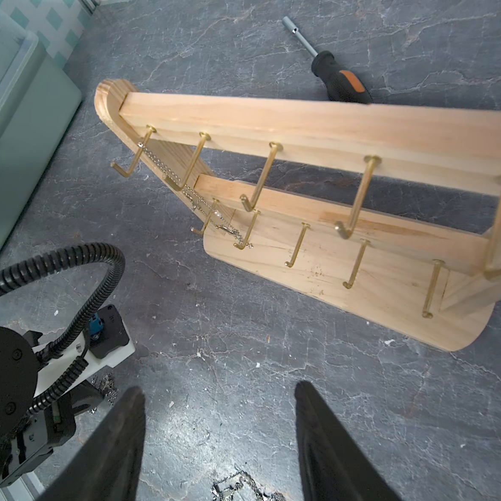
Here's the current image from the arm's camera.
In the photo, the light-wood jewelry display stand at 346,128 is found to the right of the gripper.
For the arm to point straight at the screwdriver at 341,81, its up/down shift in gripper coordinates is 3.9in up.
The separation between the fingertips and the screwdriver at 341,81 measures 12.4in.
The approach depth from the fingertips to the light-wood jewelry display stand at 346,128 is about 2.4in.
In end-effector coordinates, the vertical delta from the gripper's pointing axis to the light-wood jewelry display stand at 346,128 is 3.0in up.
